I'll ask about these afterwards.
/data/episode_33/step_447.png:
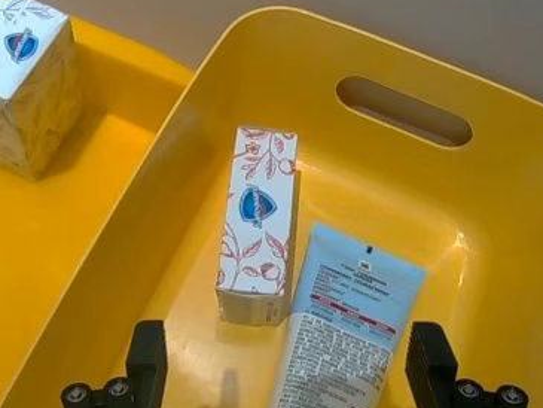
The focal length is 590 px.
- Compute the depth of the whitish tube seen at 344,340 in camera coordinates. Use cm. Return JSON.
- {"estimate_cm": 32}
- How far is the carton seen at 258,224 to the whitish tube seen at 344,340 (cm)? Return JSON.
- {"estimate_cm": 8}
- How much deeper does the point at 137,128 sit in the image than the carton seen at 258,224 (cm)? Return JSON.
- {"estimate_cm": 9}
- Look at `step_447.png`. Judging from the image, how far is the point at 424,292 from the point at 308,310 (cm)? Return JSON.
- {"estimate_cm": 9}
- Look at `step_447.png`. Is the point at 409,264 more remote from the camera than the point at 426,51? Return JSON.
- {"estimate": true}
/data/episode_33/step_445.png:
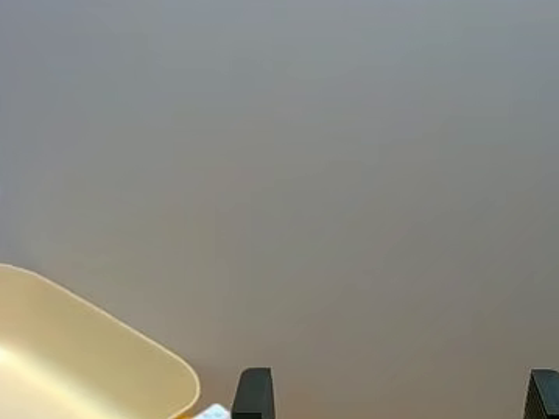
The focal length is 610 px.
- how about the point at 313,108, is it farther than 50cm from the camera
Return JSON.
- {"estimate": false}
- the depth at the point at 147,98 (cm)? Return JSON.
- {"estimate_cm": 49}
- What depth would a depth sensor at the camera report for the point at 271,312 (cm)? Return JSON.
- {"estimate_cm": 45}
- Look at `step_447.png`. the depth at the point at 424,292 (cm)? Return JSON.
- {"estimate_cm": 38}
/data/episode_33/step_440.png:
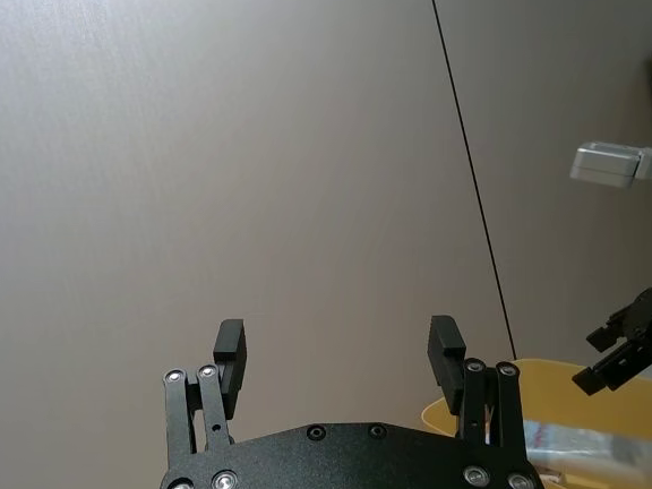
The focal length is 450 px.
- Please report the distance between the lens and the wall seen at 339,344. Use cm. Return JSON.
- {"estimate_cm": 50}
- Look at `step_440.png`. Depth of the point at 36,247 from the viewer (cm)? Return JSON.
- {"estimate_cm": 37}
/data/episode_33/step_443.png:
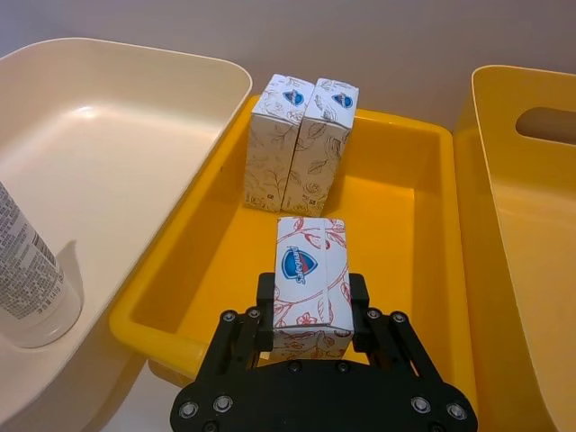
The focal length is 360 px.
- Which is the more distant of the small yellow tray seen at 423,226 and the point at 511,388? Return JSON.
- {"estimate": "small yellow tray seen at 423,226"}
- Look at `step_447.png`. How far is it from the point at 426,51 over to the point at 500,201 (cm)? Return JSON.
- {"estimate_cm": 11}
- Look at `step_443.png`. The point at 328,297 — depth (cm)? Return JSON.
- {"estimate_cm": 15}
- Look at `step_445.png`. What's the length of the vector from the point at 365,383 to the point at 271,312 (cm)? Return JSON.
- {"estimate_cm": 9}
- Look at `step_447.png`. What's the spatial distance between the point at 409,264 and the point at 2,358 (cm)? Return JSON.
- {"estimate_cm": 25}
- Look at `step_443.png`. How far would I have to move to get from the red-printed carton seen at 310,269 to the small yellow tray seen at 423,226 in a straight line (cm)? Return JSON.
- {"estimate_cm": 16}
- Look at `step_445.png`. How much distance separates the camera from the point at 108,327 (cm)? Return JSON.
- {"estimate_cm": 52}
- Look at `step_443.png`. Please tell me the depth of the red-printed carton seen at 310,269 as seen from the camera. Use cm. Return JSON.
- {"estimate_cm": 16}
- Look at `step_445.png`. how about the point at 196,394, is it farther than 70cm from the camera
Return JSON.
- {"estimate": false}
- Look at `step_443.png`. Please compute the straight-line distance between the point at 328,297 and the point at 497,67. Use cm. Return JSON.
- {"estimate_cm": 25}
